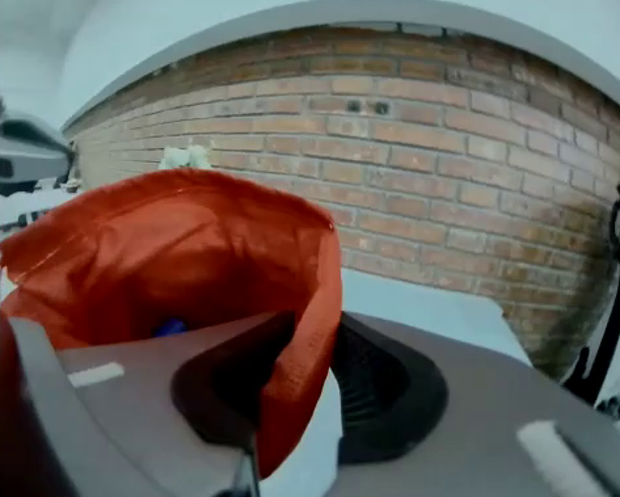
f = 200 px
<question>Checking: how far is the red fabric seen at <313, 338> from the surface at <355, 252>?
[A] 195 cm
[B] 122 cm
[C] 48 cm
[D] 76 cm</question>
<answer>C</answer>
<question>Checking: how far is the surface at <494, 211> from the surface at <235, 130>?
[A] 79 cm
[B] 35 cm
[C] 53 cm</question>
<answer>A</answer>
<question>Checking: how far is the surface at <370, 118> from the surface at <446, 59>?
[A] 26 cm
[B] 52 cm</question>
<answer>A</answer>
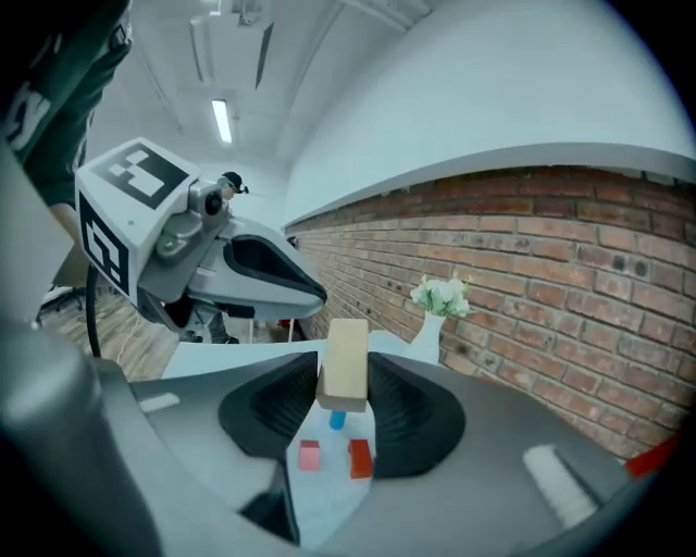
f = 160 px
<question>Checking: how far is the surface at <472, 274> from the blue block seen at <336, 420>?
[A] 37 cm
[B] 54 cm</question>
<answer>B</answer>
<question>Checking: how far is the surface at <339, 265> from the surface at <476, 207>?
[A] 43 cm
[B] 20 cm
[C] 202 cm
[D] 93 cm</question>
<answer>D</answer>
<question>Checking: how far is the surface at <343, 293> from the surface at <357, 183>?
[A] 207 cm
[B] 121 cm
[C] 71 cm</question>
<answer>C</answer>
